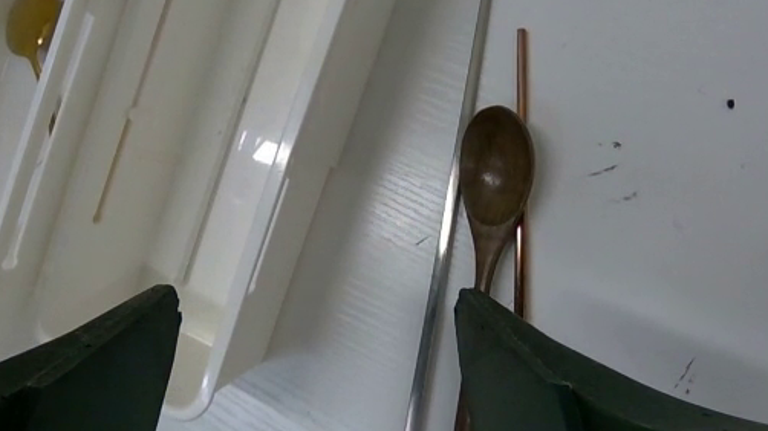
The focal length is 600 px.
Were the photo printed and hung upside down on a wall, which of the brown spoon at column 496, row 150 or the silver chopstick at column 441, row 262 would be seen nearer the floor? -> the brown spoon
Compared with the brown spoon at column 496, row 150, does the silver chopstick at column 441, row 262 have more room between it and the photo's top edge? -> yes
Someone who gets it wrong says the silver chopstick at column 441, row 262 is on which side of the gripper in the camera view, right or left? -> left
